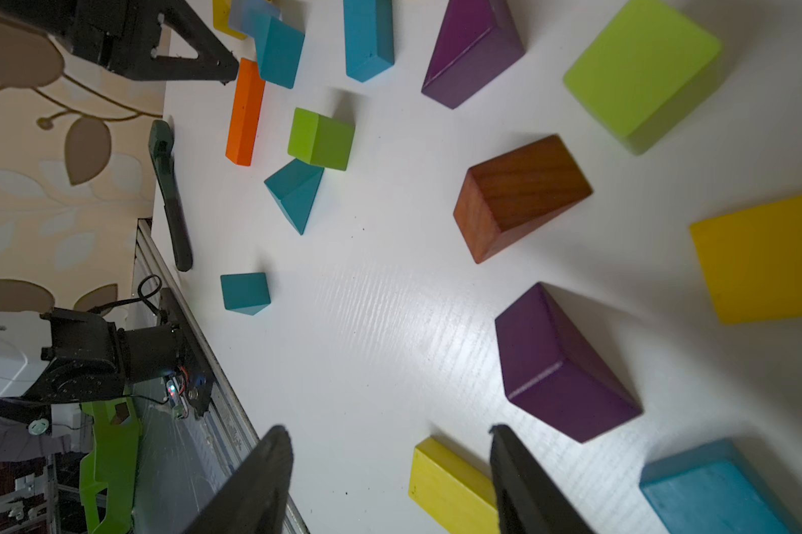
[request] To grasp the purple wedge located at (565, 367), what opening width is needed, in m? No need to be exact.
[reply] 0.04 m
